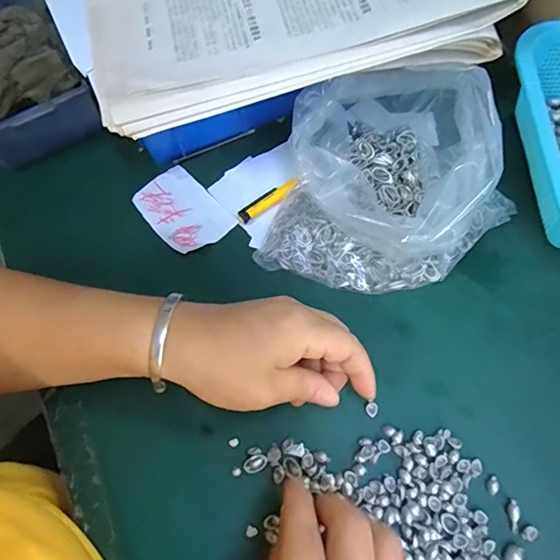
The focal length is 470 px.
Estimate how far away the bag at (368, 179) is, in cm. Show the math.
Endpoints: (276, 212), (515, 211)
True size ≈ 17.7 cm
Apparent size = sqrt((515 - 276)^2 + (212 - 211)^2) = 239 px
Depth = focal length * true size / apparent size = 470 * 17.7 / 239 = 34.8 cm
